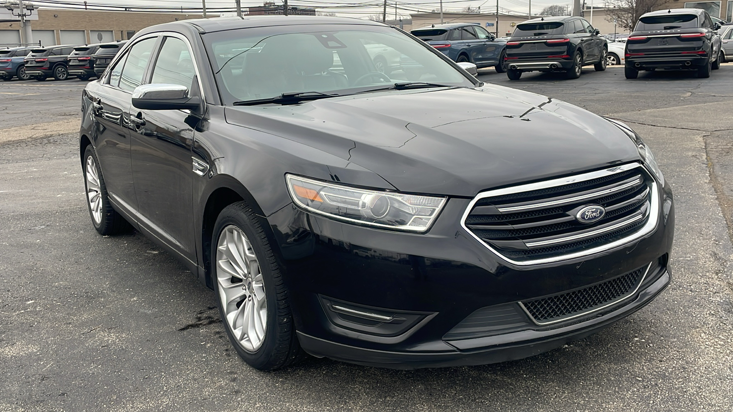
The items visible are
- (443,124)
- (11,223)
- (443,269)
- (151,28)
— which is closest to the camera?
(443,269)

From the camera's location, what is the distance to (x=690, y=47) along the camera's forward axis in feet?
54.3

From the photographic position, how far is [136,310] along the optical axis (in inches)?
152

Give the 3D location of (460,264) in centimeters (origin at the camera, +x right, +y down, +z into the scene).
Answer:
(34, 21, 245)

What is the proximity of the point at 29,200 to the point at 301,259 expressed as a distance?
16.8 ft

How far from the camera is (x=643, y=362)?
306 cm

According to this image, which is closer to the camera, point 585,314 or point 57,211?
point 585,314

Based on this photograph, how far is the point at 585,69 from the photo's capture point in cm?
2253

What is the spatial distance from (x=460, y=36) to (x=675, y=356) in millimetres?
19779

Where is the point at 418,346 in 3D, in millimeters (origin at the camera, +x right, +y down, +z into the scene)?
(196, 526, 2542)

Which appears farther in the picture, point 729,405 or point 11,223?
point 11,223

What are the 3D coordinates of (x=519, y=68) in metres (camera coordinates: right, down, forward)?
(4.18, -3.75, 18.60)

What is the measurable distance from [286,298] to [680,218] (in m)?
3.71

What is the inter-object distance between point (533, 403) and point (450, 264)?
0.76 metres

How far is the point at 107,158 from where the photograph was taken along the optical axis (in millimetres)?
4859

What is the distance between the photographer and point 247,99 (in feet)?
11.7

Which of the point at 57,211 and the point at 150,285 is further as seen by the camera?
the point at 57,211

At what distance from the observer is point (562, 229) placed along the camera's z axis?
2.60 meters

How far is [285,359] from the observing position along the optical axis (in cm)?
293

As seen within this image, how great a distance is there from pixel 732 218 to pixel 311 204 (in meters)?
3.95

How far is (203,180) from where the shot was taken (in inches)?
128

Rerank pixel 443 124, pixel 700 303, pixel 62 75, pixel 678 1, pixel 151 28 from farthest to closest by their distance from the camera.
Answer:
pixel 678 1 > pixel 62 75 > pixel 151 28 > pixel 700 303 > pixel 443 124

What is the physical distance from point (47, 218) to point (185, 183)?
10.2 ft
